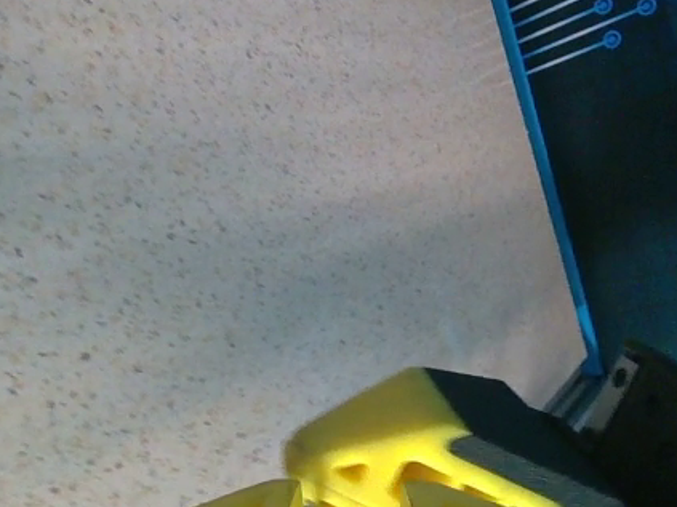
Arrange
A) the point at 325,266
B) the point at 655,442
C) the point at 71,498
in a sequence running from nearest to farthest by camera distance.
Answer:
the point at 655,442 → the point at 71,498 → the point at 325,266

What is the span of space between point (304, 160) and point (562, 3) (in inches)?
18.36

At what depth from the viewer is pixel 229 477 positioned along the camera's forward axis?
29.1cm

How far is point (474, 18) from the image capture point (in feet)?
2.052

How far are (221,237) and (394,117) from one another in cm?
20.6

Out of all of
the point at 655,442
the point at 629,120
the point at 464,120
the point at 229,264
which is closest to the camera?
the point at 655,442

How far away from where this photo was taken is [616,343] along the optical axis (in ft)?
2.359

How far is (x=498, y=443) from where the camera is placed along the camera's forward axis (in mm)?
128

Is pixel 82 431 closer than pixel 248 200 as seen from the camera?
Yes

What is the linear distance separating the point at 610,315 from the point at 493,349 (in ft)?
0.895

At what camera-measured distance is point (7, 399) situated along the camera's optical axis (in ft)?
0.740

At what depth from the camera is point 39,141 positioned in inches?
10.08

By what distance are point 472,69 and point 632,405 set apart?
491 mm

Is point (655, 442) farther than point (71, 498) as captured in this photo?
No

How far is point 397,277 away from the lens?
431 mm

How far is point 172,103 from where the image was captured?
0.313 meters

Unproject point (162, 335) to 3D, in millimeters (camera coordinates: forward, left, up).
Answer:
(281, 80, -37)

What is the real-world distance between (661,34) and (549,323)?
319 millimetres

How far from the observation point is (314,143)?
39.2 centimetres

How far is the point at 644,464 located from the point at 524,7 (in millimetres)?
680

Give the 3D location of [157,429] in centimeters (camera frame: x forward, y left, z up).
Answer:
(26.9, 7.9, -7.7)

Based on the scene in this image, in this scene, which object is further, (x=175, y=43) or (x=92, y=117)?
(x=175, y=43)

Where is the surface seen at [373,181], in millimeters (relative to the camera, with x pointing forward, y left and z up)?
(433, -24, 49)
